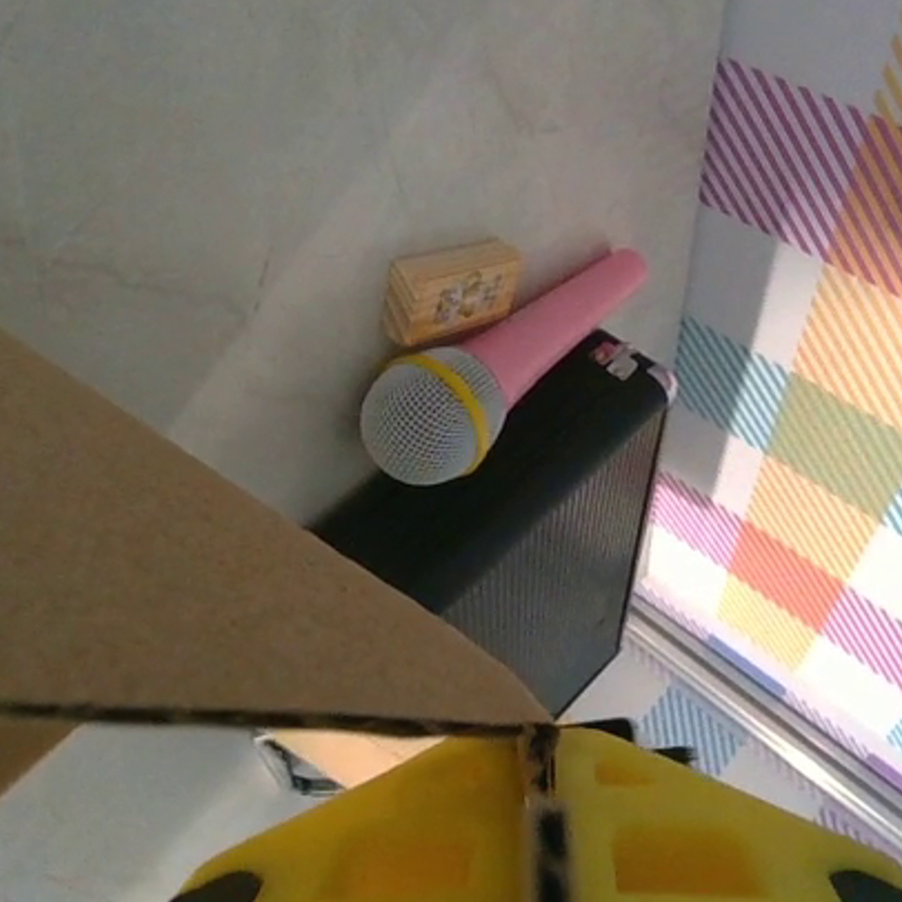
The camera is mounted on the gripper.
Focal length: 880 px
please estimate depth for the pink microphone
Options: 14 in | 8 in | 23 in | 39 in
14 in
How far off is the case at (x=527, y=545) from the pink microphone at (x=487, y=367)?
Options: 3 in | 2 in
3 in
When you look at this photo, can you tell me which of the two, the small wooden block or the case, is positioned farther away from the camera that took it?
Options: the case | the small wooden block
the case
is the small wooden block thinner than 0.79 in across
Options: No | Yes
No
